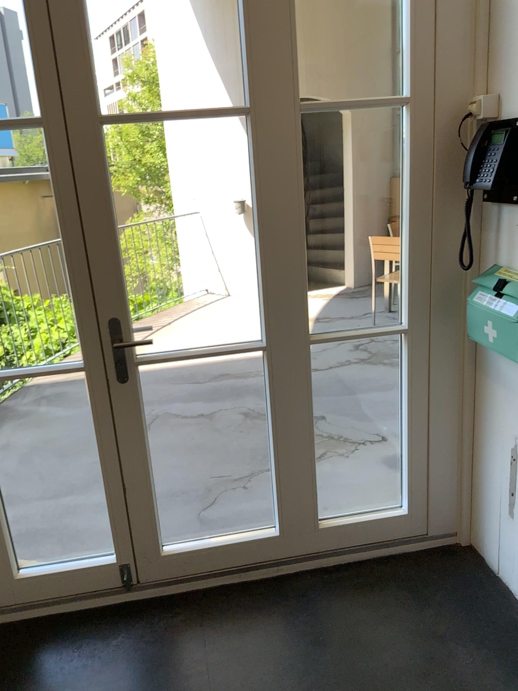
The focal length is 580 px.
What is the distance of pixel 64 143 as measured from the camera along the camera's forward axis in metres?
1.77

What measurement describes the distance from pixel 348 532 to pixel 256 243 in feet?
4.02

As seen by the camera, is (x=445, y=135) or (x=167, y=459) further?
(x=167, y=459)

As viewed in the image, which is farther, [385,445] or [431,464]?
[385,445]

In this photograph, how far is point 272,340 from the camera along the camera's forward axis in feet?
6.70

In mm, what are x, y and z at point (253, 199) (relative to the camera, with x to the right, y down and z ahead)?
(-14, -456, 1906)

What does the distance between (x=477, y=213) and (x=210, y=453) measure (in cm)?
191

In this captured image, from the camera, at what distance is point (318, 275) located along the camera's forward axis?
419cm

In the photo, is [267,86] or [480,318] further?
[480,318]

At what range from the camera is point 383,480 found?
9.26ft

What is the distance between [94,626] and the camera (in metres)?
2.09

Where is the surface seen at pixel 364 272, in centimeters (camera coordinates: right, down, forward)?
(66, -41, 359)

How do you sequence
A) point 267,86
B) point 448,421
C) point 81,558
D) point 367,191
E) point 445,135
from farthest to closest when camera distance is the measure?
point 367,191 → point 81,558 → point 448,421 → point 445,135 → point 267,86

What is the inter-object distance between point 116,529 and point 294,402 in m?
0.83

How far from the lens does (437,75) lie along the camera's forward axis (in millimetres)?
1868

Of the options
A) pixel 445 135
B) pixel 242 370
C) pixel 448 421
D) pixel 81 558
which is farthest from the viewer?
pixel 242 370

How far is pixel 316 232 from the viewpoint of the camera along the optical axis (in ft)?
13.3

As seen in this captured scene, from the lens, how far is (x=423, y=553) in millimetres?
2338

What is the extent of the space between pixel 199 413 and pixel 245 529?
1.32 metres

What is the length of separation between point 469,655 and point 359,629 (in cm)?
36

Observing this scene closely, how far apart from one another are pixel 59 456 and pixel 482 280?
88.8 inches

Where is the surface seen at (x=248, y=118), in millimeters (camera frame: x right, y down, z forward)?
(-31, -705, 1857)

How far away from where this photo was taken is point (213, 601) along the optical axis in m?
2.16
